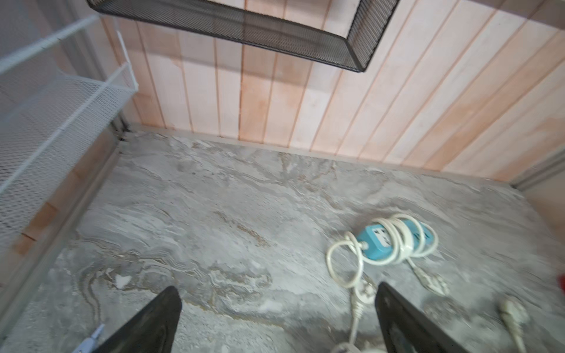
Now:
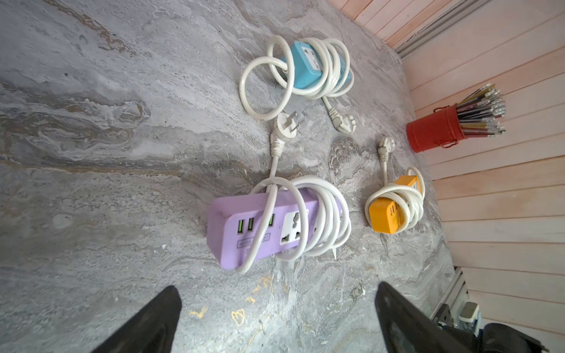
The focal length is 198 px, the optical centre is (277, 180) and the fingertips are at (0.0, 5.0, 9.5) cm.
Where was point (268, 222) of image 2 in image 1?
out of view
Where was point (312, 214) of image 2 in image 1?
out of view
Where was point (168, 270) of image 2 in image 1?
out of view
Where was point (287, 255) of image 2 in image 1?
out of view
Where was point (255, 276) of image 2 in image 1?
out of view
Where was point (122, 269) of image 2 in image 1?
out of view
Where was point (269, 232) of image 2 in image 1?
out of view
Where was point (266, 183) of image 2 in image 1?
[344, 347]
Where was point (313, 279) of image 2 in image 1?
out of view
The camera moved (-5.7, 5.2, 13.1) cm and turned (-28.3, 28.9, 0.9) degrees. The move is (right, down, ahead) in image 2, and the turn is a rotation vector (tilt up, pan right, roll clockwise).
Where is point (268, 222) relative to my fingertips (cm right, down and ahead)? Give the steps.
In image 1: out of view, so can't triangulate
Depth by eye ≈ 16.2 cm
Right of the camera ≈ -0.7 cm
Down from the camera ≈ 3.2 cm
From the fingertips = (right, down, depth) - fingertips = (-0.7, 3.2, 16.2) - (0.0, 5.0, 9.5) = (-0.7, -1.8, 6.7) cm
Between the fingers? no
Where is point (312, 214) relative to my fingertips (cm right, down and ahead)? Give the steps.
In image 1: out of view, so can't triangulate
Depth by eye ≈ 20.9 cm
Right of the camera ≈ 3.6 cm
Down from the camera ≈ 3.3 cm
From the fingertips = (right, down, depth) - fingertips = (3.6, 3.3, 20.9) - (0.0, 5.0, 9.5) = (3.6, -1.7, 11.4) cm
Between the fingers? no
